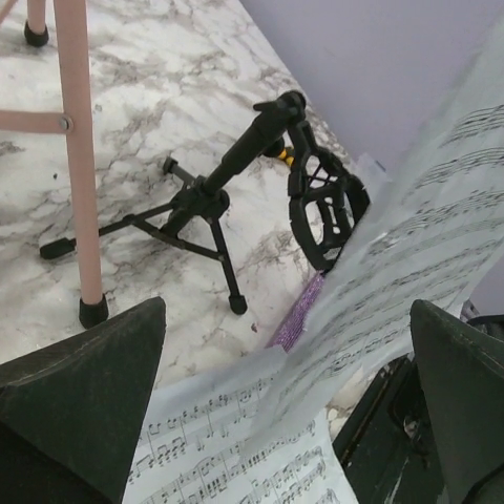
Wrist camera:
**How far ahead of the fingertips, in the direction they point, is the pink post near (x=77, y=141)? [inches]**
about 4.3 inches

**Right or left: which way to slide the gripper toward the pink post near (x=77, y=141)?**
left

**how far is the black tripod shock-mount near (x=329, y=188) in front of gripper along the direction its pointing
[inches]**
about 5.2 inches

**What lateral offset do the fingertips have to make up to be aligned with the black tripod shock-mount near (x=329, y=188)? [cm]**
right 2.3 centimeters

